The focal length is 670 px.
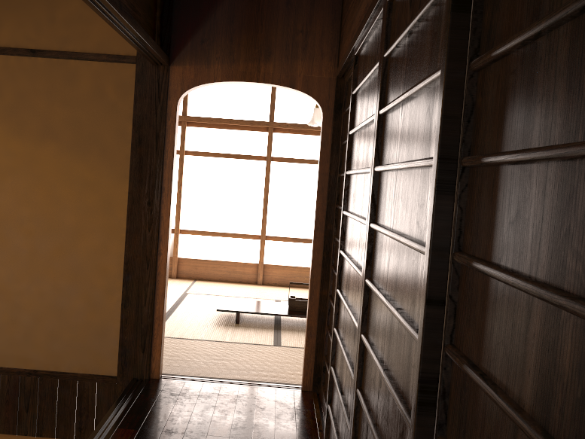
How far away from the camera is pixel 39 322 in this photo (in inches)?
167

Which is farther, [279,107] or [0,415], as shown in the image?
[279,107]

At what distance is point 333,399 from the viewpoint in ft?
10.5

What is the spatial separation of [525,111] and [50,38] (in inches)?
147

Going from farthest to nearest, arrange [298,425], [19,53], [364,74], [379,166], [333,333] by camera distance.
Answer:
1. [19,53]
2. [298,425]
3. [333,333]
4. [364,74]
5. [379,166]

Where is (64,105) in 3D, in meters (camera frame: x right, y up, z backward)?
(-1.45, 0.73, -4.17)

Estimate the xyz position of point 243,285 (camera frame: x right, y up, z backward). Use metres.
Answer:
(-0.61, -0.83, -8.32)

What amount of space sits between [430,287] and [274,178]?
1129cm

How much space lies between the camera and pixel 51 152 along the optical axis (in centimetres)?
418

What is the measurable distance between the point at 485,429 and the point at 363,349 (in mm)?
1177

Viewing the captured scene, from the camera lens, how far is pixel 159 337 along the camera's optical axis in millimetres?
4263

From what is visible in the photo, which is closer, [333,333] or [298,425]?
[333,333]

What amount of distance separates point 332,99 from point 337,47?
323 mm

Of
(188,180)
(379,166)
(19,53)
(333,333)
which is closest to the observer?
(379,166)

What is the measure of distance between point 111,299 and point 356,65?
2.18 metres

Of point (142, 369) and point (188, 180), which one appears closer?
point (142, 369)

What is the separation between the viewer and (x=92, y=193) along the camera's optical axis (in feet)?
13.8

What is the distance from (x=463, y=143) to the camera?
1.37m

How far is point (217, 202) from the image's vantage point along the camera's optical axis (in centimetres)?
1251

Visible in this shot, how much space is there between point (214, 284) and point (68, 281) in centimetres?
406

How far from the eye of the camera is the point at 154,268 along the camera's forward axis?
13.9ft

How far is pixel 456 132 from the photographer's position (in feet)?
4.50

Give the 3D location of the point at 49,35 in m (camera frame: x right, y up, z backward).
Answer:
(-1.53, 1.16, -4.14)
